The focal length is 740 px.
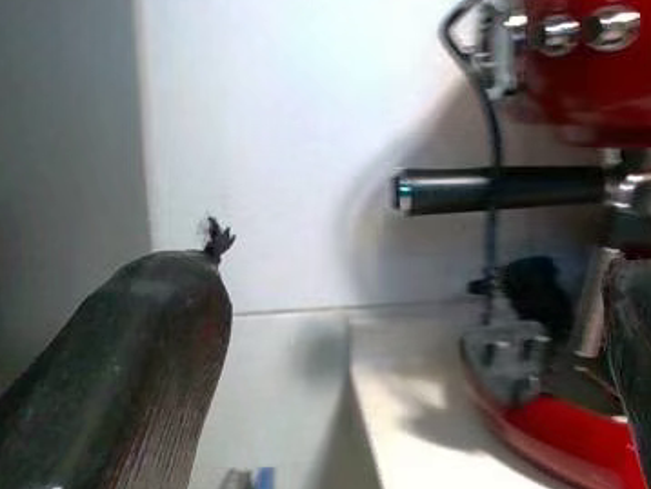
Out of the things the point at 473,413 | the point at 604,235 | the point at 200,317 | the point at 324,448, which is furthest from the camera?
the point at 324,448

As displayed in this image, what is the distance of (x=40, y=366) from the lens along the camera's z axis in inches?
2.75

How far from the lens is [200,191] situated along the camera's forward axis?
1.813ft

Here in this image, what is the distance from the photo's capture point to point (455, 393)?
1.704 ft

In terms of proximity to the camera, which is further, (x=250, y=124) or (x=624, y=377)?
(x=250, y=124)

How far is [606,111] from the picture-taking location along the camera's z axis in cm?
36.7

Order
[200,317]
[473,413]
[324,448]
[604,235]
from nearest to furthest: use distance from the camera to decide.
[200,317] < [604,235] < [473,413] < [324,448]

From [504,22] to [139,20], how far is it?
0.27m

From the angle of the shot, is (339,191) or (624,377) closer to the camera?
(624,377)

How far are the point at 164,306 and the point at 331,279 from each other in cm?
50.0

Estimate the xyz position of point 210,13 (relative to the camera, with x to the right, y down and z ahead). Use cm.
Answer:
(-8.4, -16.9, 53.6)

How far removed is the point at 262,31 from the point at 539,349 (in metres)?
0.30

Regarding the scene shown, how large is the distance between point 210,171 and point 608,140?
286 millimetres

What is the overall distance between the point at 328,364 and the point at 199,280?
0.51 metres

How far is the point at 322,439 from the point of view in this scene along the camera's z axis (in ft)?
1.99

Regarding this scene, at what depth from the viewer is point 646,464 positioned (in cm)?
8.8

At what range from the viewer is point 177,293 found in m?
0.08

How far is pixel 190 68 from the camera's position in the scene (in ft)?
1.78

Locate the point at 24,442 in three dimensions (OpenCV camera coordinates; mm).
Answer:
(-24, 16, 62)

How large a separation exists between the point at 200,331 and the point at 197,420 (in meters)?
0.01

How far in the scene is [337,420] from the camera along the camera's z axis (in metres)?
0.60

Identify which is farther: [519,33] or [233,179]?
[233,179]

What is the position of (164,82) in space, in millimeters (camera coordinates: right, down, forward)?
(-118, -118, 541)
